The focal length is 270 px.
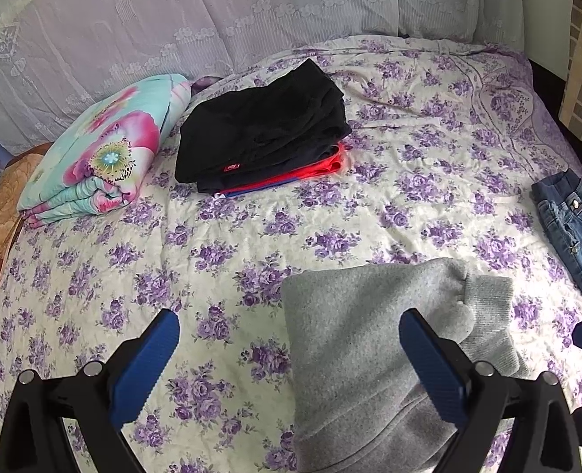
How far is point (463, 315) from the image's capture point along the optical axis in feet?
0.548

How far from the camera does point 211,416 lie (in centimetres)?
22.7

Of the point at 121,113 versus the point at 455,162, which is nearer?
the point at 455,162

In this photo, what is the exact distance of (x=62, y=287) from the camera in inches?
13.50

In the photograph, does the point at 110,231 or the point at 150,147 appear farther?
the point at 150,147

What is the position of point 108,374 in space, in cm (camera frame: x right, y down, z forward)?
(-5.8, 4.4, 6.3)

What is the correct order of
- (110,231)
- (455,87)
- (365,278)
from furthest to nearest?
1. (455,87)
2. (110,231)
3. (365,278)

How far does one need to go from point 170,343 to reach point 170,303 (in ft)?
0.816

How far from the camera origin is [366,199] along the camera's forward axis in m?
0.388

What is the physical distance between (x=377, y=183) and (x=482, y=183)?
0.195 meters

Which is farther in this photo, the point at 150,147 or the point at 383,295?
the point at 150,147

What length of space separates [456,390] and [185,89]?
799 mm

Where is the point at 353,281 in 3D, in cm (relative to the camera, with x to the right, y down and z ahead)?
(5.4, 3.9, 22.7)

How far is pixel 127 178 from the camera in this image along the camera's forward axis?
0.423m

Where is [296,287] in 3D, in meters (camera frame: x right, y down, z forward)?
(0.005, 0.046, 0.244)

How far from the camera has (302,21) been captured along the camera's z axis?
0.509m

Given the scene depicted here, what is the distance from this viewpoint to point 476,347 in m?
0.161

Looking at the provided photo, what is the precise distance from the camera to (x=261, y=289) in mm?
321

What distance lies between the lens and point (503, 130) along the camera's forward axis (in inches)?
18.43

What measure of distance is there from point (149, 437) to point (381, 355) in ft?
0.881

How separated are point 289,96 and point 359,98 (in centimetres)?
26.2

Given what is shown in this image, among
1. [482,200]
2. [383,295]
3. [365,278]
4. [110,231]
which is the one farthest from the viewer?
[110,231]

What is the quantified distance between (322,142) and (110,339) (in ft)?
1.339
